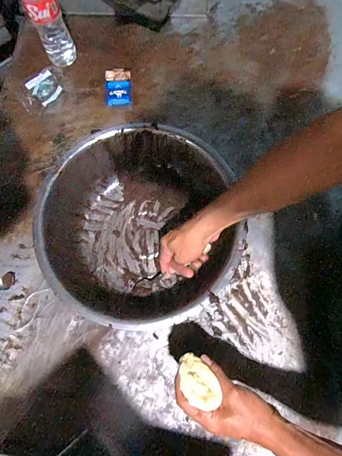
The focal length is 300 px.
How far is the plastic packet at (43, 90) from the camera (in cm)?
67.4
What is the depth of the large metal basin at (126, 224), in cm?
55.4
